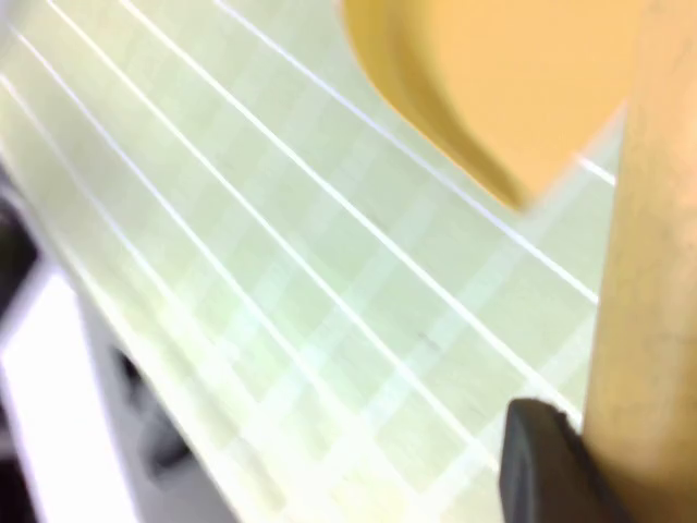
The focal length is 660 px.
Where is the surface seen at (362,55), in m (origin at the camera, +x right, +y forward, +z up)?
(0.007, 0.315, 0.105)

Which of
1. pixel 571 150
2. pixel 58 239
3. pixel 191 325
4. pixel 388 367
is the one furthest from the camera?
pixel 58 239

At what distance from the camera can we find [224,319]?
0.362 m

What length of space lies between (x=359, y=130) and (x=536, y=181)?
0.091m

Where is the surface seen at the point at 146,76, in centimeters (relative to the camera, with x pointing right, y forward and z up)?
(-12.2, 40.4, 12.1)

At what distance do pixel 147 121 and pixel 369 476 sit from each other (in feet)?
0.811

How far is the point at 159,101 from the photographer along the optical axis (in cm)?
39.7

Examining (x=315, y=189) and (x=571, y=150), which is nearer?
(x=571, y=150)

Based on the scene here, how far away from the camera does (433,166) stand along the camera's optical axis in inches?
11.52

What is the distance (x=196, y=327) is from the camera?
14.74 inches

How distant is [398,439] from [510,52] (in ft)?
0.570

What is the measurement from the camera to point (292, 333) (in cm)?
33.5

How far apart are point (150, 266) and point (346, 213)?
14.4 centimetres

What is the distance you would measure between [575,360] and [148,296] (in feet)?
0.827

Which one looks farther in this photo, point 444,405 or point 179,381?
point 179,381

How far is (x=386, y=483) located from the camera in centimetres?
30.3

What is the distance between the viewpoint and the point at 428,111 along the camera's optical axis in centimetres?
29.5

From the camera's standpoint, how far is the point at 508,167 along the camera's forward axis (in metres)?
0.273

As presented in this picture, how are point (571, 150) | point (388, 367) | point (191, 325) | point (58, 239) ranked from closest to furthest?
point (571, 150) → point (388, 367) → point (191, 325) → point (58, 239)

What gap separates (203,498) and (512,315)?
0.220 meters

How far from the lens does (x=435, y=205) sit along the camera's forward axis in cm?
29.1

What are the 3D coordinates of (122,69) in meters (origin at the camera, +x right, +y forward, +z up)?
(-0.140, 0.417, 0.129)

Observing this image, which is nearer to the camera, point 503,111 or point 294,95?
point 503,111
